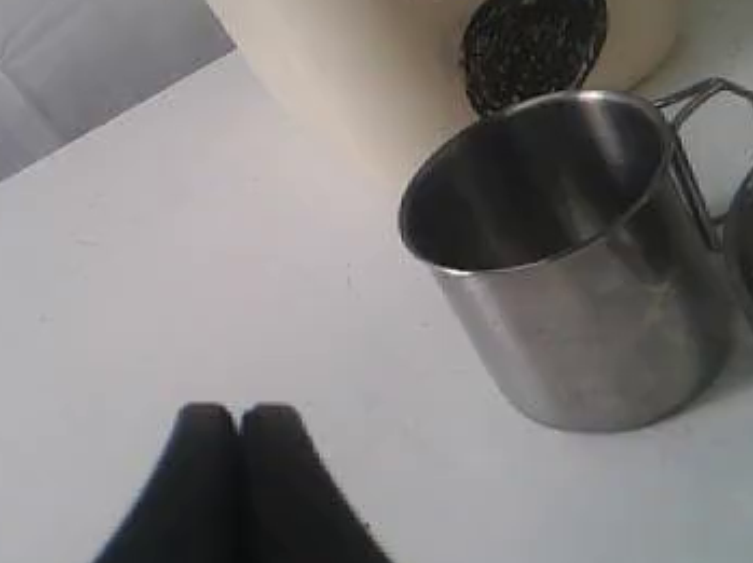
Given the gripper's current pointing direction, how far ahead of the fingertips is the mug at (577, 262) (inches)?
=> About 6.2 inches
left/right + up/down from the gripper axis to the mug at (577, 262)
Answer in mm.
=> 92 millimeters right, 44 millimeters down
